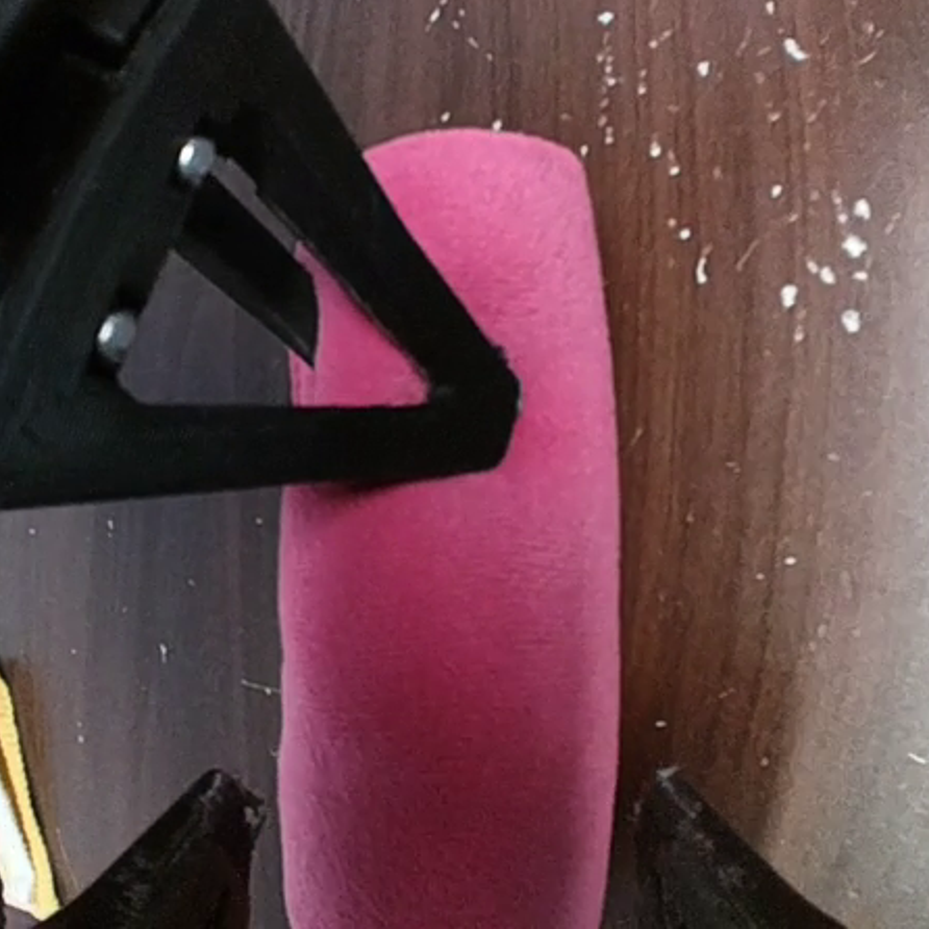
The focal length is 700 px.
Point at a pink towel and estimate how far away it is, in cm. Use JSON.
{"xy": [448, 607], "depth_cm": 10.7}
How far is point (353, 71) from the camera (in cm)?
17.9
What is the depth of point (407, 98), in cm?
16.9
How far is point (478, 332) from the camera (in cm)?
10.3
